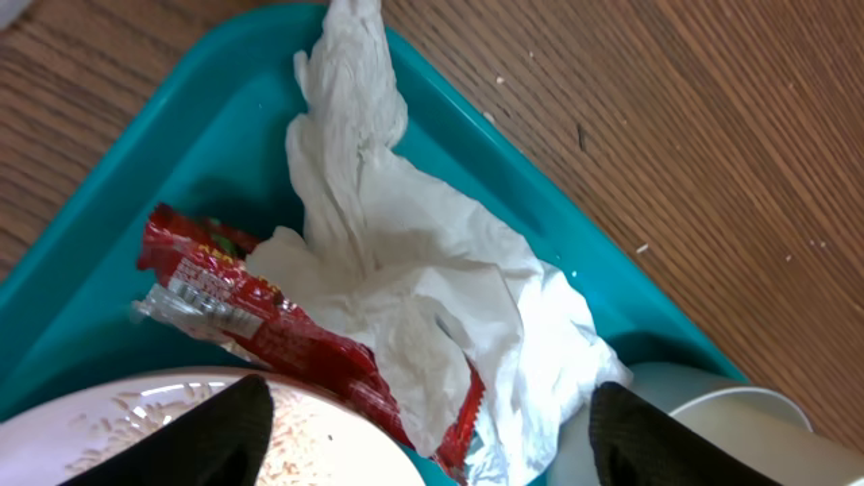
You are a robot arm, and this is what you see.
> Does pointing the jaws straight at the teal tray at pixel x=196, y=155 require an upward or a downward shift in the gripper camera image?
up
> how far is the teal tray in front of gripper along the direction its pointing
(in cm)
roughly 7 cm
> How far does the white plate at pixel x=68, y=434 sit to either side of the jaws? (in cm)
13 cm to the left
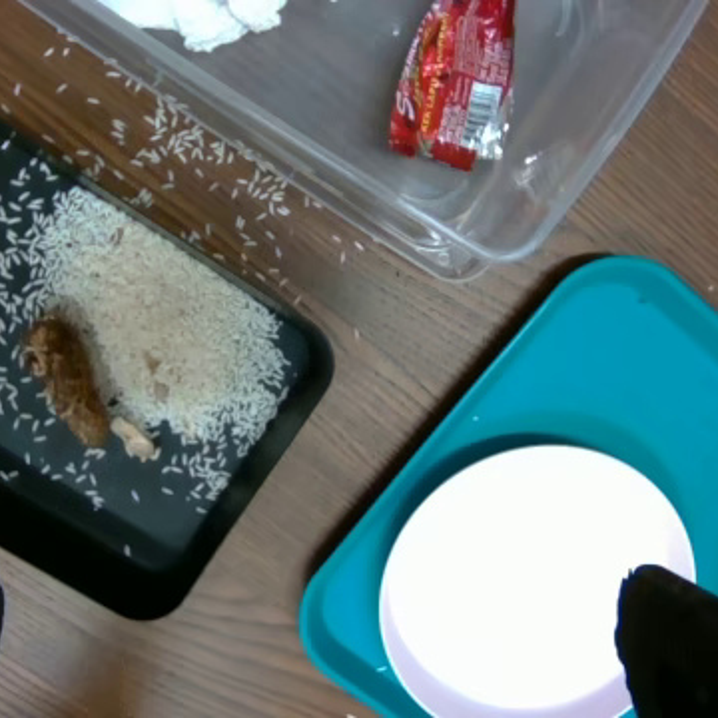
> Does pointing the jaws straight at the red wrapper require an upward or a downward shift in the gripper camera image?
up
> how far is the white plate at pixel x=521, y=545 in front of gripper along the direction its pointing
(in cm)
roughly 23 cm
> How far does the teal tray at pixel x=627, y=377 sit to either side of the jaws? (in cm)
18 cm to the right
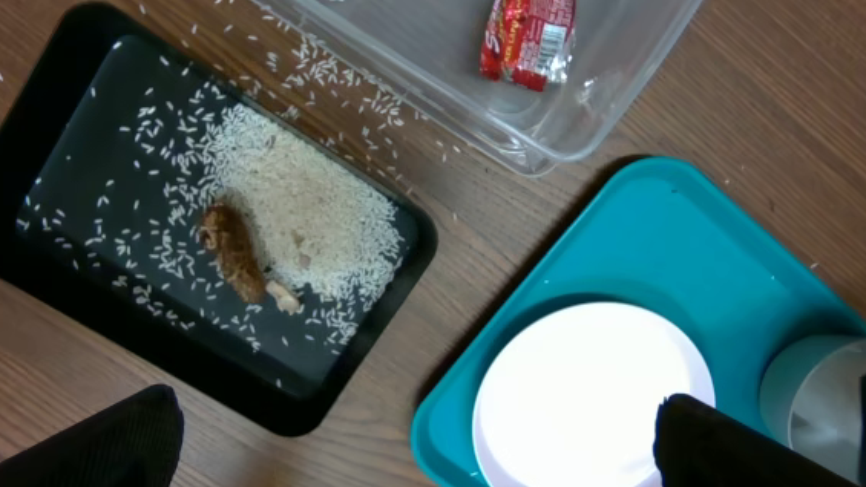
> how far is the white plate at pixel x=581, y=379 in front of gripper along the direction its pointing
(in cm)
roughly 23 cm
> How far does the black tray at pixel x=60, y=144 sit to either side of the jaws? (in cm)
25 cm to the left
